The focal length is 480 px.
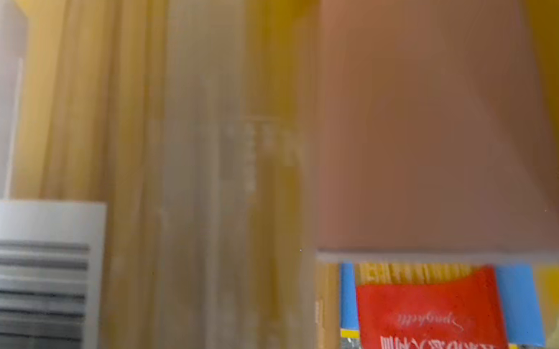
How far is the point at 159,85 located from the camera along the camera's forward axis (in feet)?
0.22

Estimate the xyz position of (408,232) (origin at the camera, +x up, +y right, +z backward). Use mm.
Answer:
(-12, 27, -128)

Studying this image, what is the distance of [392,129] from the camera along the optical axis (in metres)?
0.14

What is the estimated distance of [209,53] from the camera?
6.9cm

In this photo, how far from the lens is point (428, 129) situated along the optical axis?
133mm

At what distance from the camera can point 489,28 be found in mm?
135

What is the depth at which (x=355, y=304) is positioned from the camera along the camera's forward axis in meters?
0.39

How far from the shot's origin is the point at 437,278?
1.151ft

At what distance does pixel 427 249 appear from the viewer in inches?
4.94

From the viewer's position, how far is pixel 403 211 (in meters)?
0.13

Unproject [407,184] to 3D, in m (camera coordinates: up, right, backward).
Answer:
(-0.002, 0.028, -0.131)
